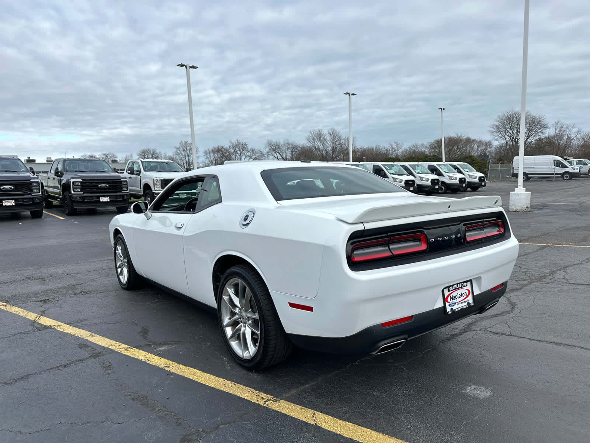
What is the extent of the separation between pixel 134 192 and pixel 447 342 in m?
17.3

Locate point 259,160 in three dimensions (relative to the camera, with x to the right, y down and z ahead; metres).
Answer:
(-0.35, -0.60, 4.40)

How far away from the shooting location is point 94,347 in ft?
12.9

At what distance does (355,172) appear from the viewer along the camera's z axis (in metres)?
4.49

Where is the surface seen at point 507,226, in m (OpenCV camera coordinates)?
(1.77, 0.04, 3.71)

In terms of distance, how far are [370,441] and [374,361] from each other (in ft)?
3.59

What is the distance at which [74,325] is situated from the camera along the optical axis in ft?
14.8

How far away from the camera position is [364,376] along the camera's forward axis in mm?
3312

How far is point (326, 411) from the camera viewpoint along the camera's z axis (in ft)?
9.29

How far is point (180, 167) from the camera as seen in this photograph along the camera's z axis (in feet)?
63.3

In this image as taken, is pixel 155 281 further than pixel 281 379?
Yes

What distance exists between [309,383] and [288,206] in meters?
1.29

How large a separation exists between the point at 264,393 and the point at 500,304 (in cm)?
309

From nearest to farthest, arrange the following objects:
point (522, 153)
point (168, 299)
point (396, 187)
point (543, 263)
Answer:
point (396, 187) → point (168, 299) → point (543, 263) → point (522, 153)

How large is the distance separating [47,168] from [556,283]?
84974mm

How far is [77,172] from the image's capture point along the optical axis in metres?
17.2

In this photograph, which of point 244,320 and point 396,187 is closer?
point 244,320

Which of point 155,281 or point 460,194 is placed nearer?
point 155,281

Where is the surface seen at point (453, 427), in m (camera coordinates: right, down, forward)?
(0.92, 1.20, 2.60)

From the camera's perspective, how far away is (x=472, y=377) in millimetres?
3230

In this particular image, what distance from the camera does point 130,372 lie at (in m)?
3.44

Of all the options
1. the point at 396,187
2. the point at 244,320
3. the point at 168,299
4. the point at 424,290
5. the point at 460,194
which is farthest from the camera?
the point at 460,194

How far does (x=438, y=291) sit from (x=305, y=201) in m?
1.19
